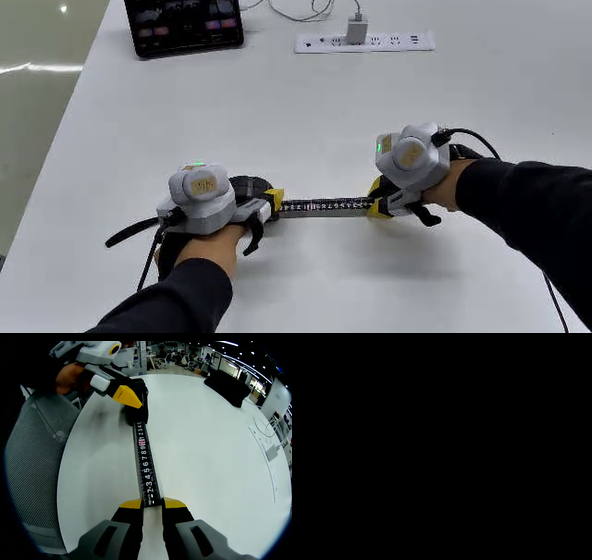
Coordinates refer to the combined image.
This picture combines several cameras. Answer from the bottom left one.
Looking at this photo, is point (122,481) farther from the camera than point (223,418)? Return JSON. -> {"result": false}
The blade at (145,464) is how far from point (161,464), in centimeters? Return JSON. -> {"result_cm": 2.8}
Which would the camera see as farther away: the blade at (145,464) or point (106,442)? Return JSON. -> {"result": "point (106,442)"}
